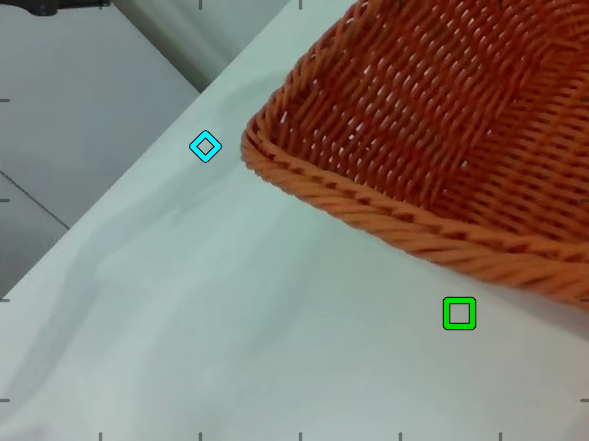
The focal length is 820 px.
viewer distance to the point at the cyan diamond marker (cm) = 70.6
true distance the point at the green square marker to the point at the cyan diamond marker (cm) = 41.0
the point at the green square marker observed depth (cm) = 33.7
